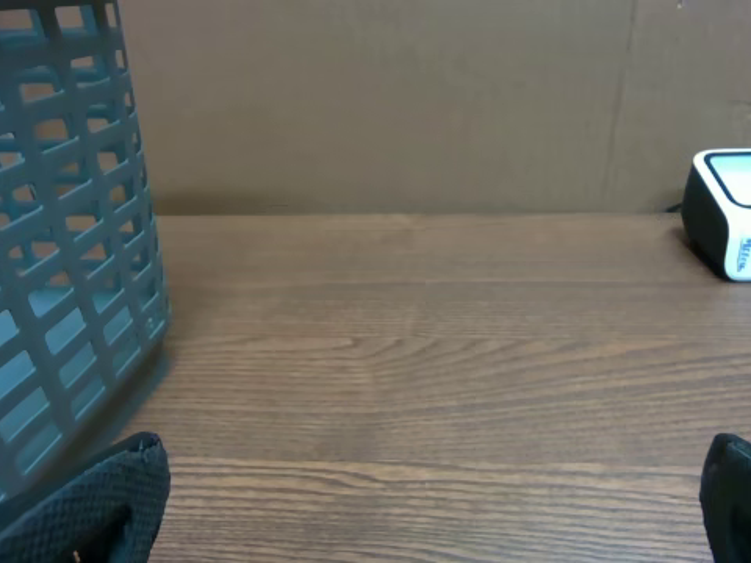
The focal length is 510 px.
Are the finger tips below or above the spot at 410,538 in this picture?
Above.
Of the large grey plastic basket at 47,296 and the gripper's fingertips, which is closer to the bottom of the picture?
The gripper's fingertips.
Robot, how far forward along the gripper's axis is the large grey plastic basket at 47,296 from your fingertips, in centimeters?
About 15.2 centimeters.
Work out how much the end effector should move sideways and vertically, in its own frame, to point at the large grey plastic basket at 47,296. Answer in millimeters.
Left 190 millimeters and down 45 millimeters.
